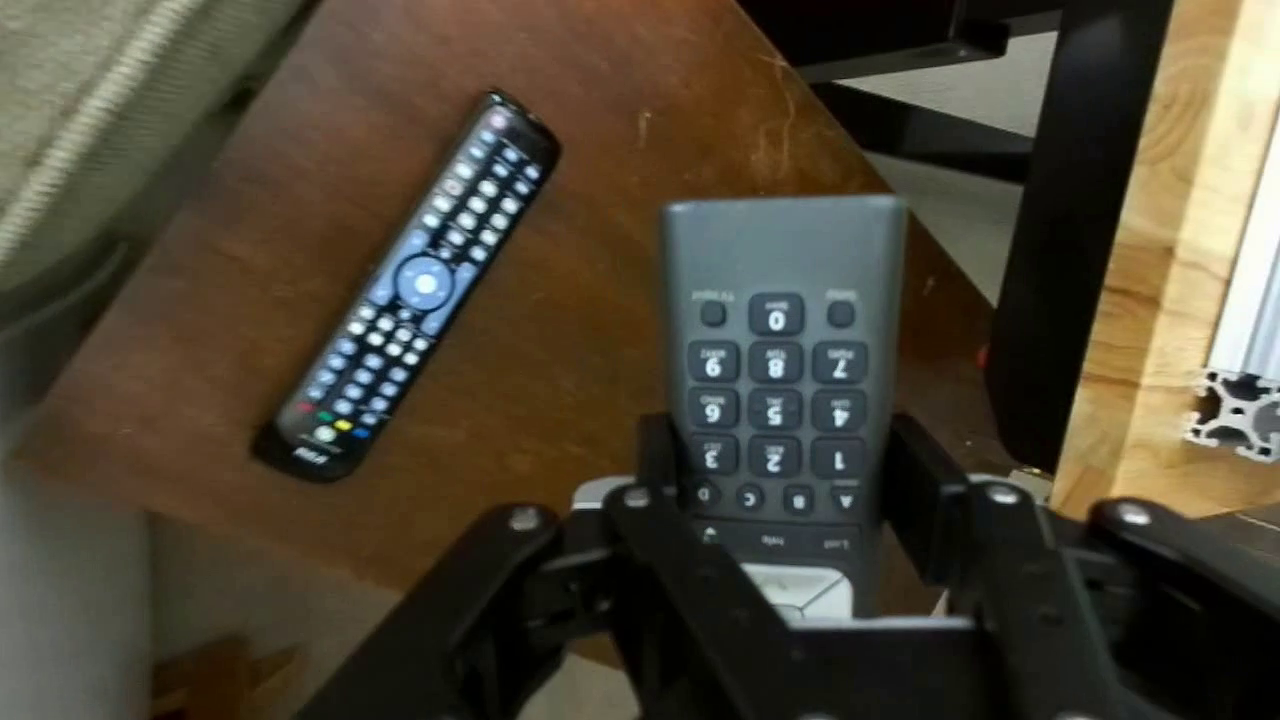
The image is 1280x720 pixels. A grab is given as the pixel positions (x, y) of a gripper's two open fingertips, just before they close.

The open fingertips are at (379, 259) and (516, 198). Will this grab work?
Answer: No

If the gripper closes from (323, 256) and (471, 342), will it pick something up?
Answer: Yes

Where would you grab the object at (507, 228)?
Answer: [[345, 255], [464, 326]]

